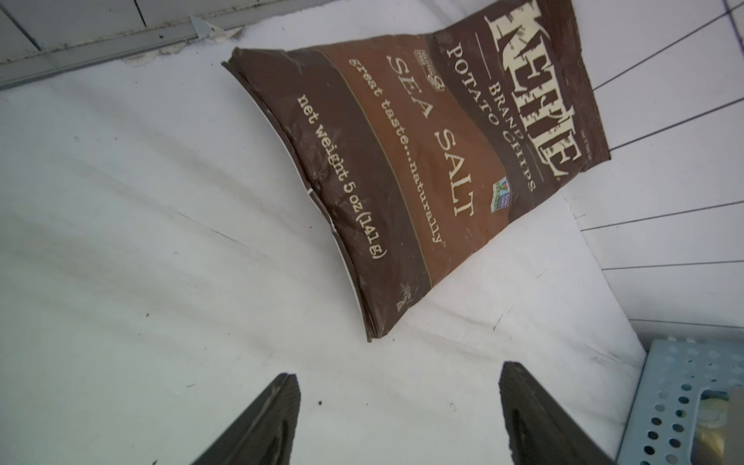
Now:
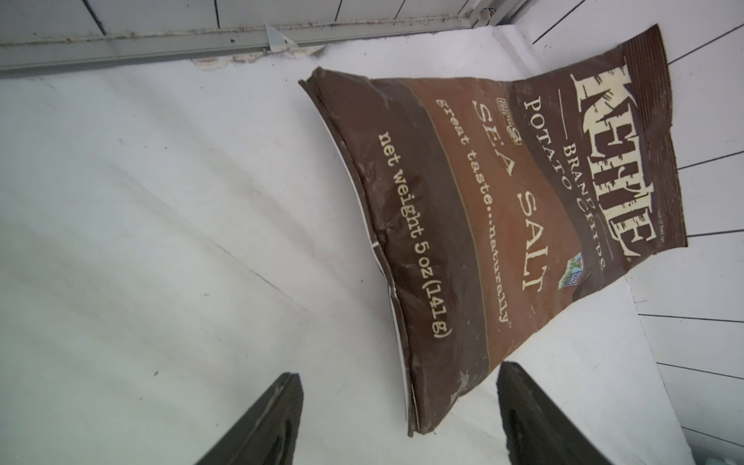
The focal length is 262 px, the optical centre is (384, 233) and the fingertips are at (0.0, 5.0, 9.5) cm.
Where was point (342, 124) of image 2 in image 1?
[265, 95]
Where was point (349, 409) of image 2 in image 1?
[315, 327]
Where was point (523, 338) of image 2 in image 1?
[462, 257]
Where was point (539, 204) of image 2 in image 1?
[458, 139]
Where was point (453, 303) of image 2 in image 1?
[384, 229]
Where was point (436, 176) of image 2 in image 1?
[353, 126]
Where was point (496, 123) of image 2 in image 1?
[414, 73]
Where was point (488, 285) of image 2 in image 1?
[416, 212]
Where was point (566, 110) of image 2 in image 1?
[486, 51]
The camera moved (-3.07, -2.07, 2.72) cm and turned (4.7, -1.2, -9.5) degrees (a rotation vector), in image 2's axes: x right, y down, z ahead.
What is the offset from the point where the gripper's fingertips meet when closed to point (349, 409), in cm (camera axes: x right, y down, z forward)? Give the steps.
Match in image 1: (315, 327)
Lens distortion: small
With the camera's turn undone = (315, 327) rotated by (-4.7, 1.2, 9.5) degrees = (302, 339)
Disparity in y = 339 − 409 = -70 px
Pixels from centre = 339 − 233 = 106 px
Depth = (focal length × move down − pixels from centre × move ahead) ÷ disparity = (262 × (-2.07) − 106 × 2.72) ÷ (-70) = (-542.34 − 288.32) ÷ (-70) = -830.66 ÷ (-70) = 11.9 cm
Right of the camera ≈ -1.6 cm
Down from the camera ≈ 7.5 cm
Offset = (right, down, depth) − fingertips = (-1.6, 7.5, 11.9) − (0.0, 5.0, 9.5) = (-1.6, 2.5, 2.4) cm
Is that point where the fingertips would close? no
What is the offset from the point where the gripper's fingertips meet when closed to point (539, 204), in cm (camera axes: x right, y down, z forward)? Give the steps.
Match in image 1: (458, 139)
Lens distortion: small
With the camera's turn undone = (458, 139) rotated by (-4.7, 1.2, 9.5) degrees = (475, 176)
Disparity in x = 475 − 539 = -64 px
Pixels from centre = 475 − 384 = 91 px
Depth = (focal length × move right − pixels from centre × move ahead) ÷ disparity = (262 × (-3.07) − 91 × 2.72) ÷ (-64) = (-804.34 − 247.52) ÷ (-64) = -1051.86 ÷ (-64) = 16.4 cm
Right of the camera ≈ 9.6 cm
Down from the camera ≈ -1.7 cm
Offset = (right, down, depth) − fingertips = (9.6, -1.7, 16.4) − (0.0, 5.0, 9.5) = (9.6, -6.7, 6.9) cm
Is that point where the fingertips would close? no
